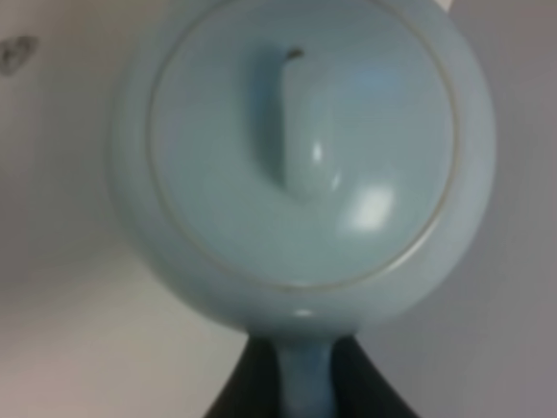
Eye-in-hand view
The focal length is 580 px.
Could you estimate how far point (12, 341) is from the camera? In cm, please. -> 19.4
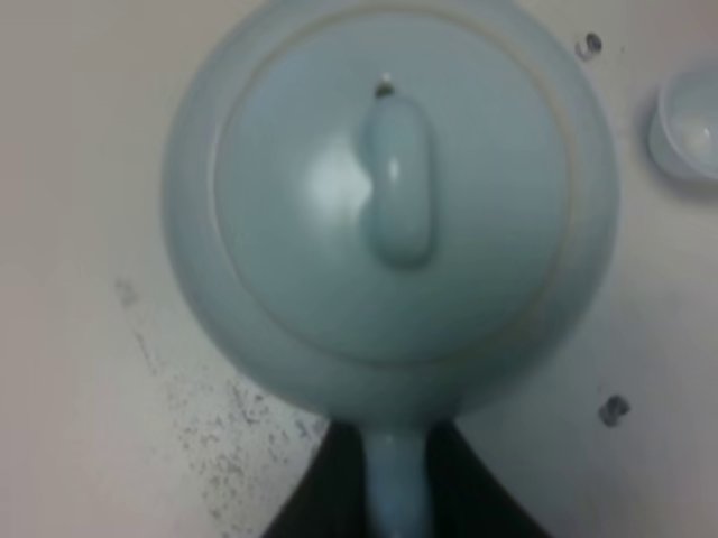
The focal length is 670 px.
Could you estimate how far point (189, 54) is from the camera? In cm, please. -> 28.2
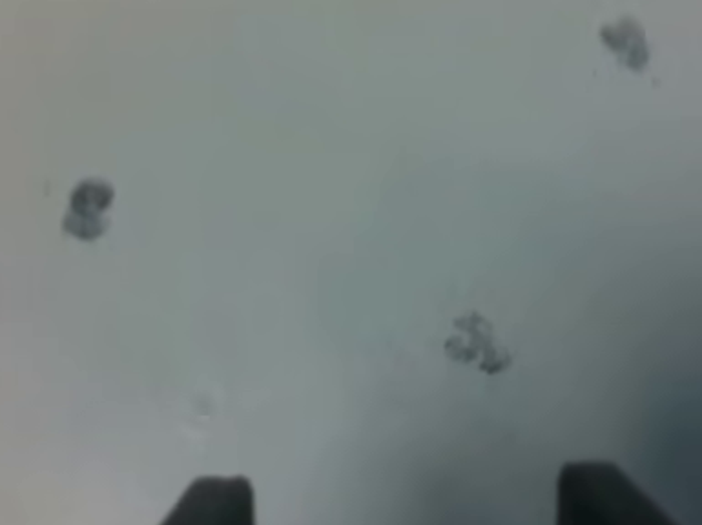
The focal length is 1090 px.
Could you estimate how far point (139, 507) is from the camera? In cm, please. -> 20.7
